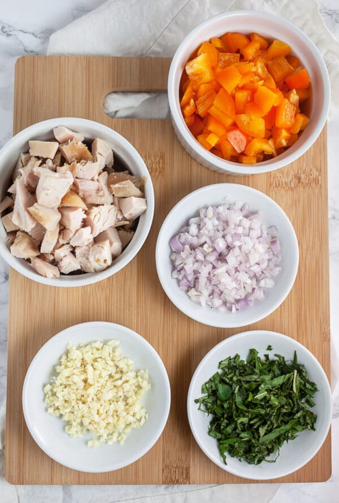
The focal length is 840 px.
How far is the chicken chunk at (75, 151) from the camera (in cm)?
57.3
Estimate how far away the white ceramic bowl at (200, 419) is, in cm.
61.9
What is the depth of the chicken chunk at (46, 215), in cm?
55.5
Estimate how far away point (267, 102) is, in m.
0.57
